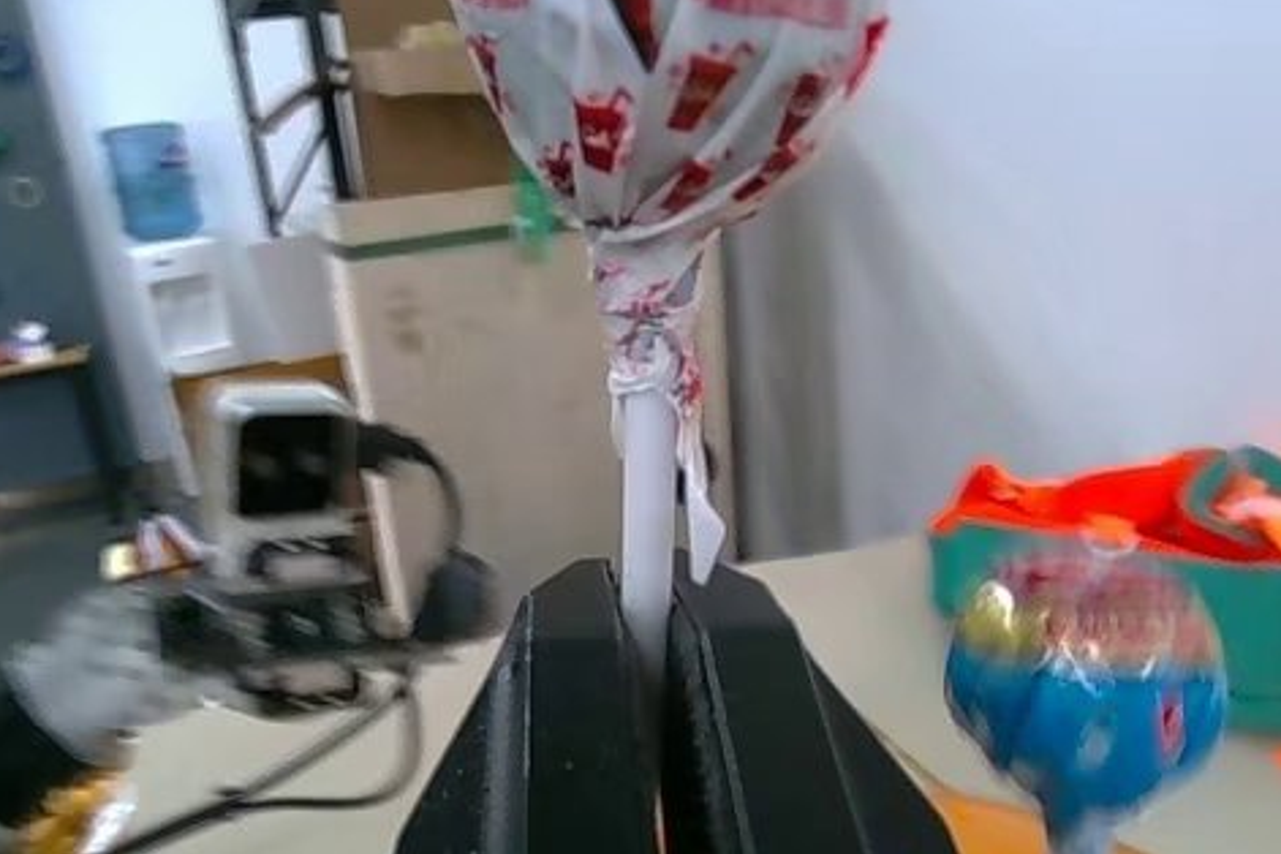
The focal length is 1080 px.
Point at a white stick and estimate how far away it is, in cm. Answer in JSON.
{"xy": [645, 414], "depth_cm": 8.9}
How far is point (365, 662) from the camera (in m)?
0.366
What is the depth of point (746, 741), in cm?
6.8
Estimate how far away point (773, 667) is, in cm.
7.5
